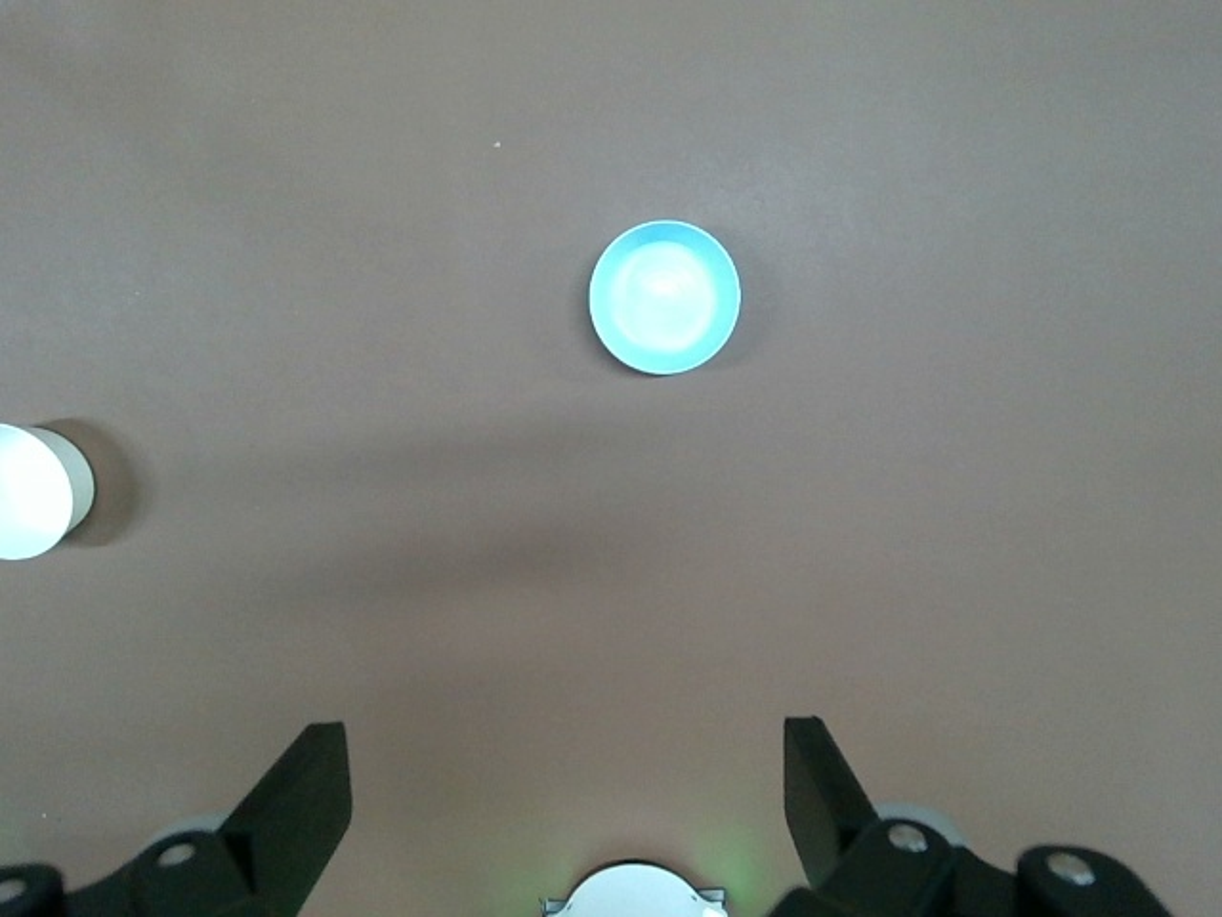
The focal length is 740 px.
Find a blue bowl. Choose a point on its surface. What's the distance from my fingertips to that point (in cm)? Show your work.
Where the fingertips would meet: at (567, 730), depth: about 16.4 cm
Blue bowl: at (663, 285), depth: about 61.8 cm
Ahead = object depth - fingertip depth = 61.8 - 16.4 = 45.4 cm
Right of the fingertips: about 5.1 cm
Down from the fingertips: about -20.7 cm
Total distance = sqrt(ahead^2 + right^2 + down^2) = sqrt(45.4^2 + 5.1^2 + (-20.7)^2) = 50.2 cm
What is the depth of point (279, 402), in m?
0.653
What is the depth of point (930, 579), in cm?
67.1
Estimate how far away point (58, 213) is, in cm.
62.4
